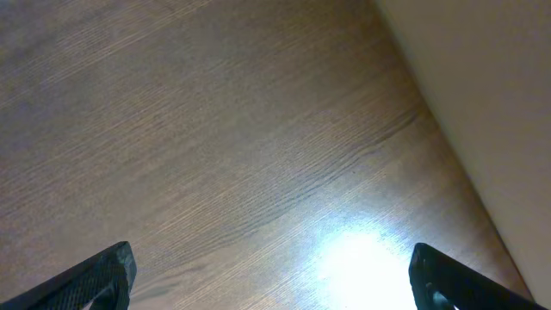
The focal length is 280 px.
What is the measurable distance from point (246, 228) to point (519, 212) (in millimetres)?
355

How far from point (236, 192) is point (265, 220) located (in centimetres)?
5.1

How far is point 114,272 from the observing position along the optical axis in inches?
3.26

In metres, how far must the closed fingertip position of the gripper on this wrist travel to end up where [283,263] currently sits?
0.28

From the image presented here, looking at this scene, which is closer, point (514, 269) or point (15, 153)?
point (15, 153)

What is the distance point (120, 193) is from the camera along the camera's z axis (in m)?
0.33

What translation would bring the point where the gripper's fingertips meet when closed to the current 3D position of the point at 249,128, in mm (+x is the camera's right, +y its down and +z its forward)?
(-30, -67, 257)

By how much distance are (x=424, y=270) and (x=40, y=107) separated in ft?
1.29

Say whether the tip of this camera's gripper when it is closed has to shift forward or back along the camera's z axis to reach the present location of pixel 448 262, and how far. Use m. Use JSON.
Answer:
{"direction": "back", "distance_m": 0.018}

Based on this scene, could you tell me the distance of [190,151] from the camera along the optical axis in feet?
1.11

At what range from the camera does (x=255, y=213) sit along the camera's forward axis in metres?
0.35

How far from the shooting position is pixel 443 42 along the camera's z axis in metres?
0.33

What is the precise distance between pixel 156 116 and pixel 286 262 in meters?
0.24

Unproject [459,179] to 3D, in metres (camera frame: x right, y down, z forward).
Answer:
(0.269, 0.037, 0.401)

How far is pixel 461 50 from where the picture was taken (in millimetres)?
318

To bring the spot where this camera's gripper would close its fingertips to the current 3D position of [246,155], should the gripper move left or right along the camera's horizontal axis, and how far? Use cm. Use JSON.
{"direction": "left", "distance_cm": 3.3}

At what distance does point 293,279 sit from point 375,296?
119 millimetres

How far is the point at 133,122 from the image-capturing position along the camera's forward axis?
1.078 feet

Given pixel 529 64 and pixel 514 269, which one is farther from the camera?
pixel 514 269

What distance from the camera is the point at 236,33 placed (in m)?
0.35

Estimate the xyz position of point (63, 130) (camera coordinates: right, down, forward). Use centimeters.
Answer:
(-24.0, -2.7, 31.6)

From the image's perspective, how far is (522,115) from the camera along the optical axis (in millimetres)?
297

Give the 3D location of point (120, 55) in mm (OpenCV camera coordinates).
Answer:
(-180, -117, 328)

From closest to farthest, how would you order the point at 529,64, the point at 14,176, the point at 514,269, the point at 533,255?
the point at 529,64
the point at 14,176
the point at 533,255
the point at 514,269

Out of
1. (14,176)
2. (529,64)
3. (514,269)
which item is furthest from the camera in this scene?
(514,269)

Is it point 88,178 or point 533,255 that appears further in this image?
point 533,255

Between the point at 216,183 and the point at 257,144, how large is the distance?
71 millimetres
